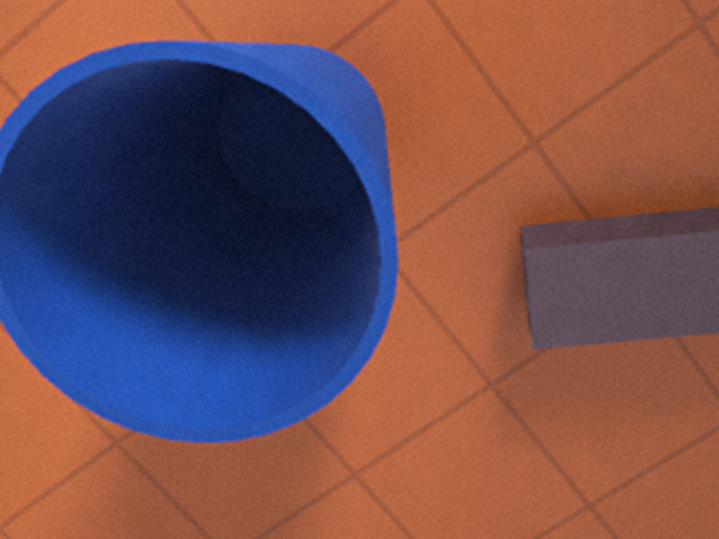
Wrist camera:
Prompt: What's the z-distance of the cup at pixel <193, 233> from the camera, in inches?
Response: 9.1in

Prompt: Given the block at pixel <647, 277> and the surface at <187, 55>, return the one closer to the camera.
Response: the surface at <187, 55>

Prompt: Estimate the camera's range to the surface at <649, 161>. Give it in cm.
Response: 25.4cm

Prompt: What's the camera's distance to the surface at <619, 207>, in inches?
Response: 10.2in

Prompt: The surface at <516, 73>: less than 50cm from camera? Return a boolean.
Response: true

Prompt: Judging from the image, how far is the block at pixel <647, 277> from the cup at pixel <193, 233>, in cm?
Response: 12.6cm

